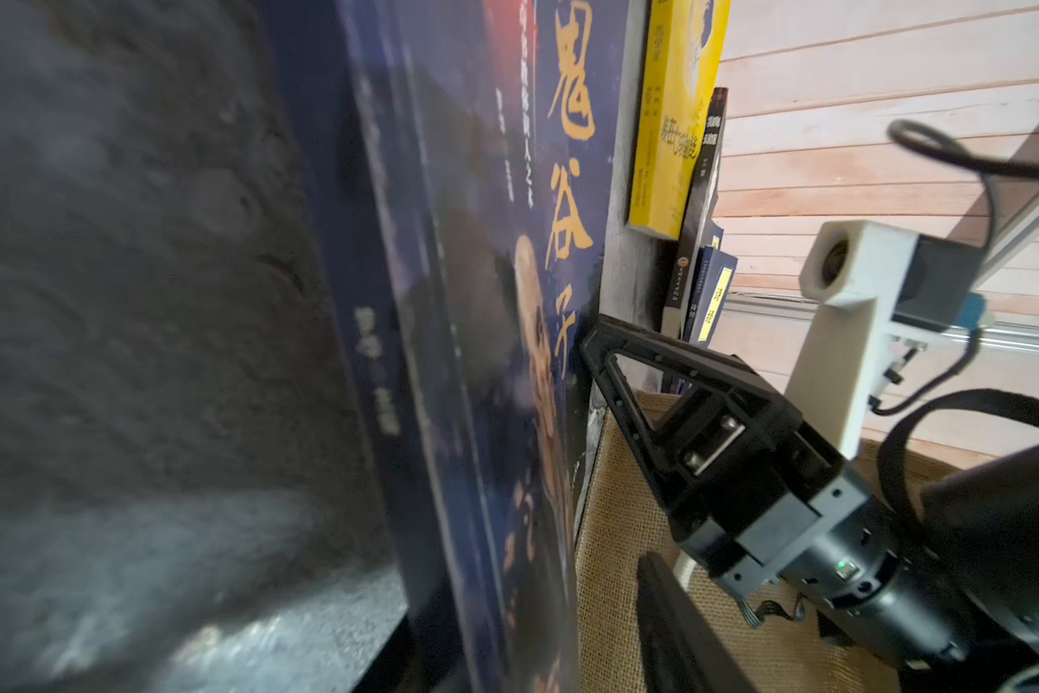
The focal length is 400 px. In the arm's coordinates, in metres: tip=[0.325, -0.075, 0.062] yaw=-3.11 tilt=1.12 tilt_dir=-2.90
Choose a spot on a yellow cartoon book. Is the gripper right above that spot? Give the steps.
Yellow cartoon book: at (690, 2)
Where the gripper would land: (407, 511)
Offset right in the image: about 0.221 m
Offset up in the image: about 0.191 m
Image right, in the arm's axes = (cos(yaw), sin(yaw)) = (cos(-3.11), sin(-3.11)) = (-1.000, -0.032)
Image up, in the arm's axes = (-sin(yaw), cos(yaw)) = (0.032, -1.000)
Move = offset right * image right + offset up * image up = 0.221 * (-1.000, -0.032) + 0.191 * (0.032, -1.000) = (-0.215, -0.198) m
Target = tip + move = (0.325, -0.075) + (-0.215, -0.198) = (0.110, -0.273) m
Length of the move = sqrt((-0.215)^2 + (-0.198)^2) = 0.292 m
Lined up (within 0.02 m)? 0.292 >= 0.02, so no
